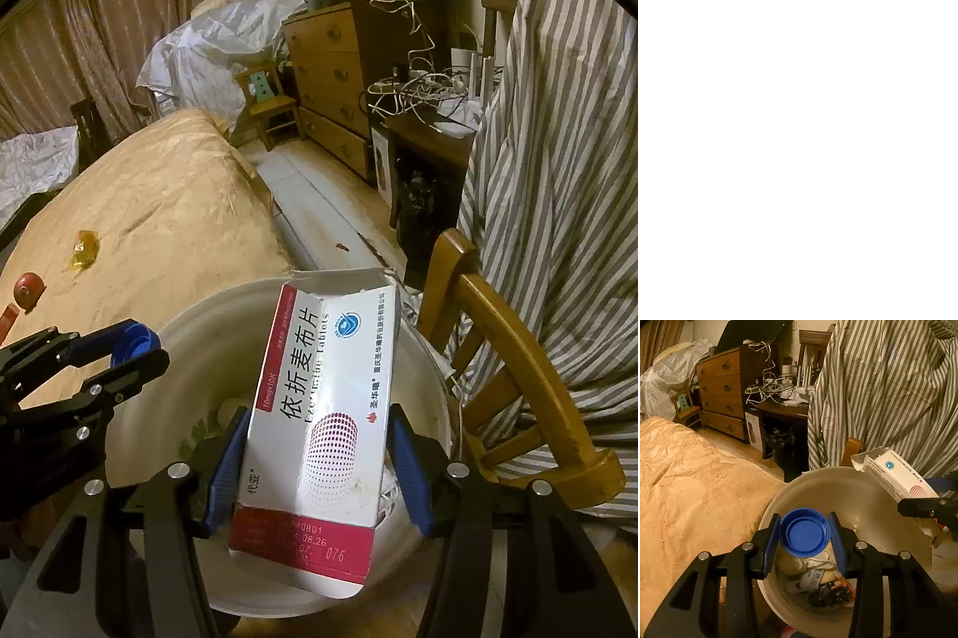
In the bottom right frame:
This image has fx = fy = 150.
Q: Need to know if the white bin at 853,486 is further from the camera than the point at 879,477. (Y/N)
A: Y
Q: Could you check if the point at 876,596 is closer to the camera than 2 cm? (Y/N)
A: N
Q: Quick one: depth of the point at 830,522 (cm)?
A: 10.6
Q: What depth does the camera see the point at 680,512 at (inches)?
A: 7.5
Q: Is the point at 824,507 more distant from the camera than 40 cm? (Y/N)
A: N
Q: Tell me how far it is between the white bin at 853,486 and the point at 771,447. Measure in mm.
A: 740
